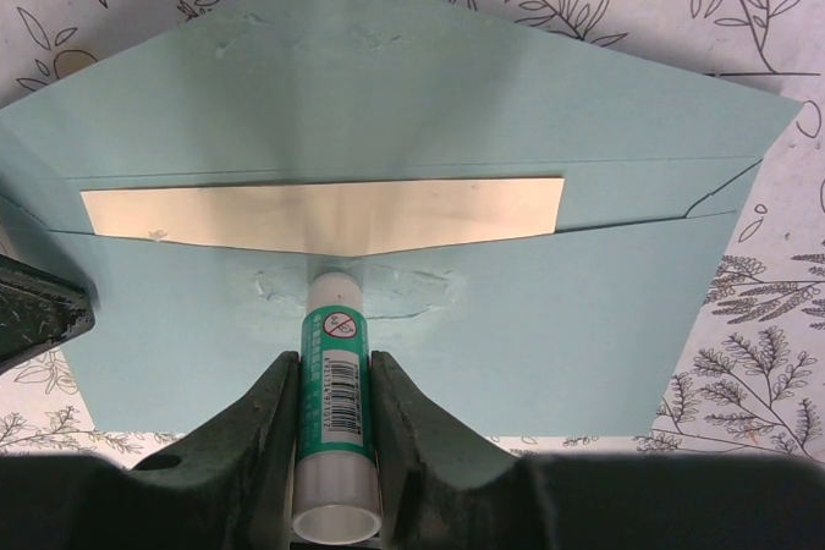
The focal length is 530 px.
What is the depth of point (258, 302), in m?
0.177
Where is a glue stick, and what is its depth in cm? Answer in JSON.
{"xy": [335, 516], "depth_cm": 11.0}
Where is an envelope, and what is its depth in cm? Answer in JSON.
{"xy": [296, 92], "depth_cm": 13.6}
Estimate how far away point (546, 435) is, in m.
0.205
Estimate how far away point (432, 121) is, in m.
0.139
